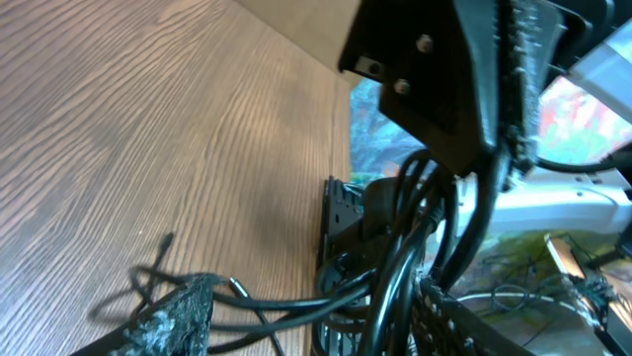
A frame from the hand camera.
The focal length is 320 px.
1. Camera distance of the surface at [264, 82]? In inches, please.
24.7
2. how far away is the surface at [23, 201] from the camera in this shot
In inches, please.
11.4
3. Is the surface at [236, 77] nearer than 10 in to the camera or not?
No
4. Measure the surface at [23, 201] to the surface at [610, 273], straight line. In inches, please.
71.2
5. Answer this for the image: the surface at [25, 202] closer to the camera than the surface at [610, 273]?
Yes
6. what is distance of the surface at [191, 246] to the camera
In inches, please.
14.2
7. Please report the distance between the lens and the surface at [56, 338]. In inches, please.
10.0
